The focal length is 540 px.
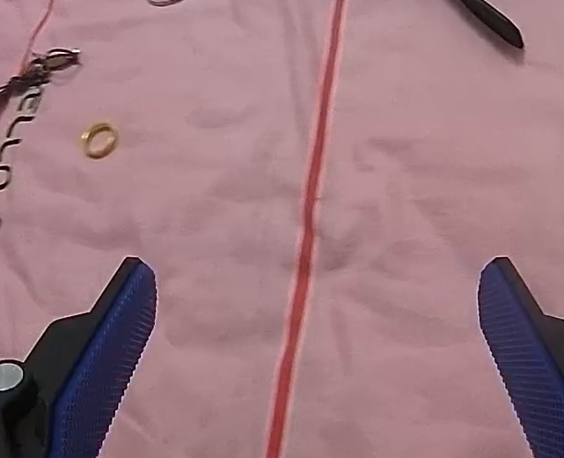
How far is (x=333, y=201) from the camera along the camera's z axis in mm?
238

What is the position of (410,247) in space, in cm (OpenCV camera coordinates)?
(5.2, 0.8, 21.8)

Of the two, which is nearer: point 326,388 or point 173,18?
point 326,388

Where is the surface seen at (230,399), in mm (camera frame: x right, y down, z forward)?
(-22, 72, 220)

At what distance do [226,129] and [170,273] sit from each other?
0.259ft

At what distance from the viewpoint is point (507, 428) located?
179 millimetres

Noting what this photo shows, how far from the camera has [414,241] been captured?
218 mm

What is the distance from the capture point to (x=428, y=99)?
9.44 inches

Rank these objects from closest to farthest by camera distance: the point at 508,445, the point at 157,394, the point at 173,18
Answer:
the point at 508,445
the point at 157,394
the point at 173,18

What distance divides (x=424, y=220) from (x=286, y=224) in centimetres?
6.1

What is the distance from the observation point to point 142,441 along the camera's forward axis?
22.4cm

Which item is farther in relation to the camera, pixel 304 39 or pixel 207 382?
pixel 304 39

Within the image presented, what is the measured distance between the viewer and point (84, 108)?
12.49 inches

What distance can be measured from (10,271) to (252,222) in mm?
153

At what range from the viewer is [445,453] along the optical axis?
0.184m

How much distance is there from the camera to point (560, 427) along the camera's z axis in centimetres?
7.2

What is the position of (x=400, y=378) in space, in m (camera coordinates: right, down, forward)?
(0.044, 0.058, 0.200)

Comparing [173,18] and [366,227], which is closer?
[366,227]

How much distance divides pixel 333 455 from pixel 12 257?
0.689 feet

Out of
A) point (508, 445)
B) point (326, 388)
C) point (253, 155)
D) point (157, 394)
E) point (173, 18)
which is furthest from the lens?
point (173, 18)

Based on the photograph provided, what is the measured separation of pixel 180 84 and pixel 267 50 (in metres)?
0.053

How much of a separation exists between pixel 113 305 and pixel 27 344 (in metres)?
0.200

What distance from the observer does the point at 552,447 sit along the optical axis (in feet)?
0.242
